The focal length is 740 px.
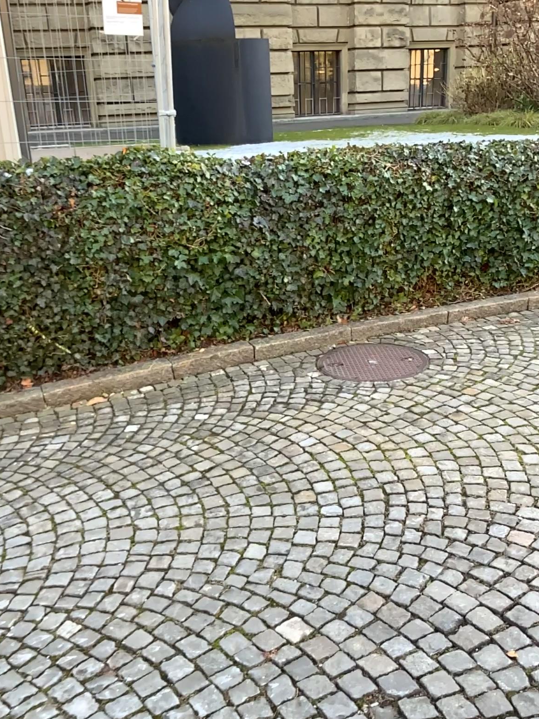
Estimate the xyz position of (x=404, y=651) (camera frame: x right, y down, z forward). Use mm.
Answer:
(435, 943, 2346)

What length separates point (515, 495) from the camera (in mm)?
3189

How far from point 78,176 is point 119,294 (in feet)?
2.61

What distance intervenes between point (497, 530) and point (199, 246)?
9.42ft

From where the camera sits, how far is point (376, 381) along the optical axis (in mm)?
4553

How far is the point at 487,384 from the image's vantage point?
4.41m

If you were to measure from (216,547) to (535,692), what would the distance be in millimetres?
1346

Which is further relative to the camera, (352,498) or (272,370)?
(272,370)

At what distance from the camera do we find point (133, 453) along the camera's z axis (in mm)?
3899

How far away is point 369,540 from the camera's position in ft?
9.72

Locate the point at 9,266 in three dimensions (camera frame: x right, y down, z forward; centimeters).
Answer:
(-162, -58, 461)

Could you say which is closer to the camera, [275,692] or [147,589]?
[275,692]

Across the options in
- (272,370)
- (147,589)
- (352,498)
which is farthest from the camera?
(272,370)

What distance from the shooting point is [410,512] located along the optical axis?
313cm

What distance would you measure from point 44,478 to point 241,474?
1.02m

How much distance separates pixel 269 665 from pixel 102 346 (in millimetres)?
3014

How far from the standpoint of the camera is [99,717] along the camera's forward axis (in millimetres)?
2169

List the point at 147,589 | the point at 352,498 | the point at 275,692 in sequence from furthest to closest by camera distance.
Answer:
the point at 352,498
the point at 147,589
the point at 275,692

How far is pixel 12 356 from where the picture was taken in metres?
4.72

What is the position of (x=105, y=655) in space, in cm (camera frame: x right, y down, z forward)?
(-55, 99, 243)

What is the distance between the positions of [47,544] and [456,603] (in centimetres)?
171

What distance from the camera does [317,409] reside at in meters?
4.24
